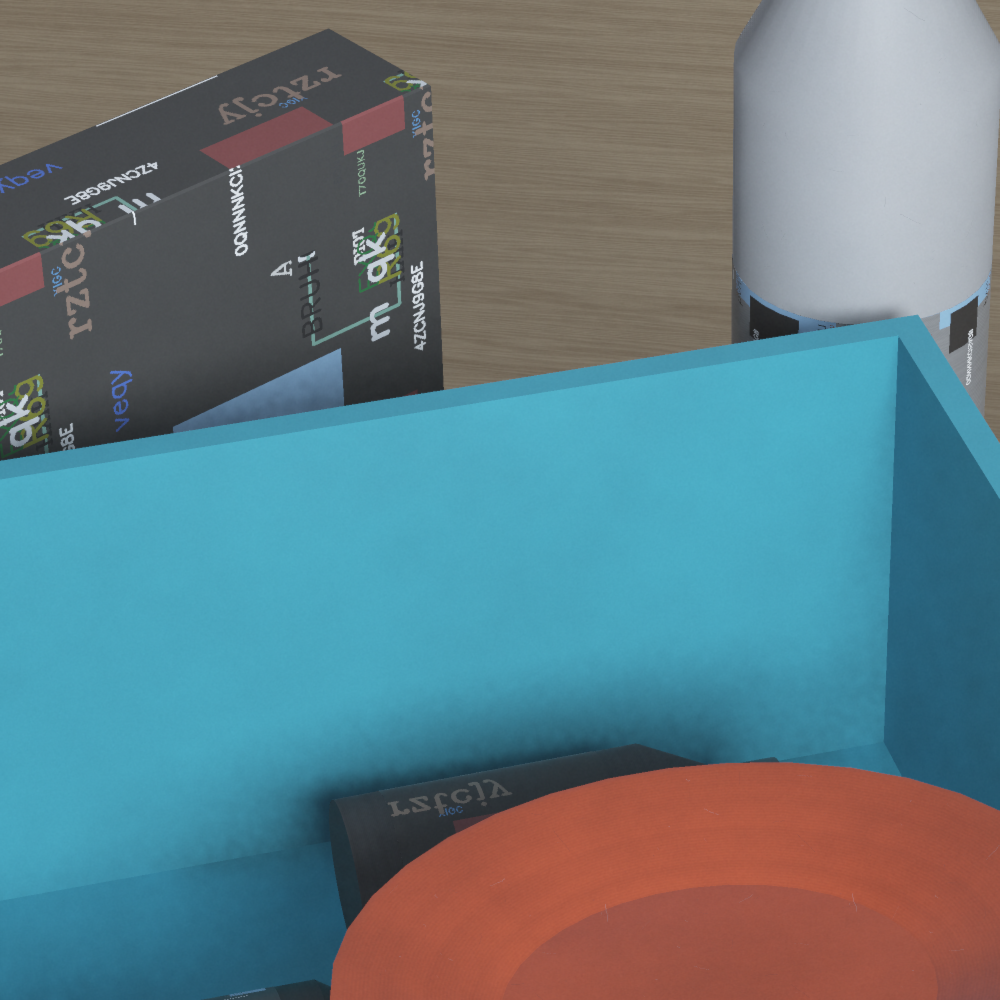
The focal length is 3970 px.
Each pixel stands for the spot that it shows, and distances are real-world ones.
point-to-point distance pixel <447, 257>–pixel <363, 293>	1.6 m
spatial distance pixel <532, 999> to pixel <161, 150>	0.4 m
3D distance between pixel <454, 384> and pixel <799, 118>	1.5 m
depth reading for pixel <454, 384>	2.8 m
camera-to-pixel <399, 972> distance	1.1 m
